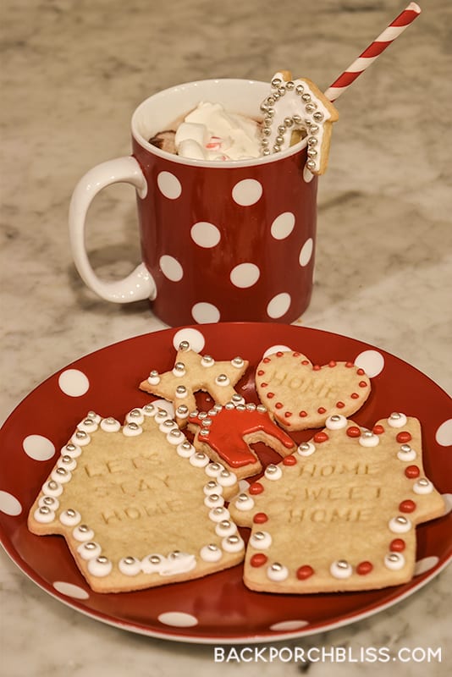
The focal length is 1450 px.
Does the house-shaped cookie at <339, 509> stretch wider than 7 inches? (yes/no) No
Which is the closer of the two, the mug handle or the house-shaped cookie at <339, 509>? The house-shaped cookie
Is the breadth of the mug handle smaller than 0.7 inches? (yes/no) No
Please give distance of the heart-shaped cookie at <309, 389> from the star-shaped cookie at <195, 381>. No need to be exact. 2 inches
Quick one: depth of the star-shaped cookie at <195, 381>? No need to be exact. 26 inches
